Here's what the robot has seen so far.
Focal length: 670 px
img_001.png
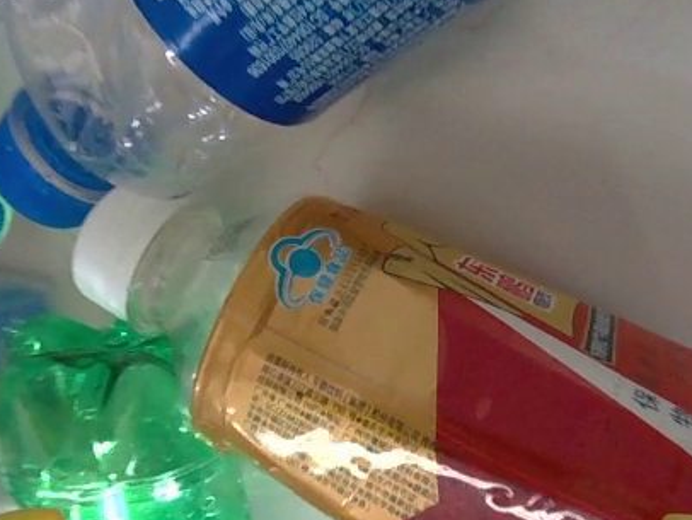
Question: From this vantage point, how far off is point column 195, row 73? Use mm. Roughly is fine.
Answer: 110

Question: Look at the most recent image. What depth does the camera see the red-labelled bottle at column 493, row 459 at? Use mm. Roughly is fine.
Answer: 102

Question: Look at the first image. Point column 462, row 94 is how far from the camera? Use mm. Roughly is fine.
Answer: 144

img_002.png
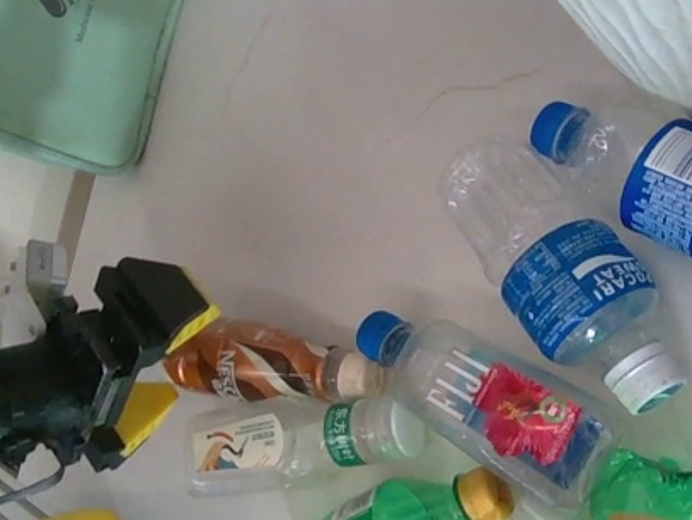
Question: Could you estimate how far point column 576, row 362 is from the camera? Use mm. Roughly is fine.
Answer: 320

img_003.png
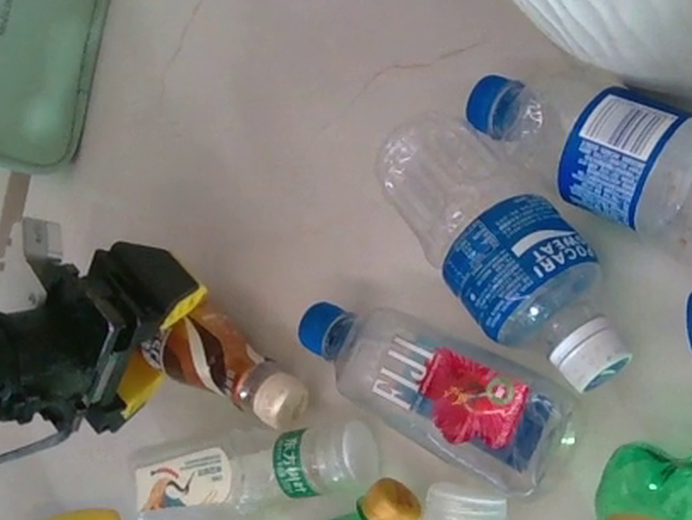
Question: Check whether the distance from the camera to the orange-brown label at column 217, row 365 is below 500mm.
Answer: yes

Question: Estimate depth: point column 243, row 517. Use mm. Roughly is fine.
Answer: 421

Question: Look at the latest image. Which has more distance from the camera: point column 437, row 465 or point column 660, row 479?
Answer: point column 437, row 465

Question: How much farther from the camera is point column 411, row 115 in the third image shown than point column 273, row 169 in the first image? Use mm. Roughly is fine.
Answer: 259

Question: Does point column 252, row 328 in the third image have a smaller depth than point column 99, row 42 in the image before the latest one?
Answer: yes

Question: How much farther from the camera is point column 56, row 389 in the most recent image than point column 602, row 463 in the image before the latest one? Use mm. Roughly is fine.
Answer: 60

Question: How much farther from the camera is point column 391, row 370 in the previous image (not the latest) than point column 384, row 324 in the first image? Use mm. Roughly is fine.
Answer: 276

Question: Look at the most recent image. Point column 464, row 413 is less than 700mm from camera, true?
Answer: yes

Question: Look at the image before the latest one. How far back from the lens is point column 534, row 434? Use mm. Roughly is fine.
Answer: 316

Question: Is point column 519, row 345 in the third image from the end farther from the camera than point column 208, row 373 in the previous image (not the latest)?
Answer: no

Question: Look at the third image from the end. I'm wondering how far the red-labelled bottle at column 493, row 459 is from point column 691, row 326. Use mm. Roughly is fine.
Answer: 65

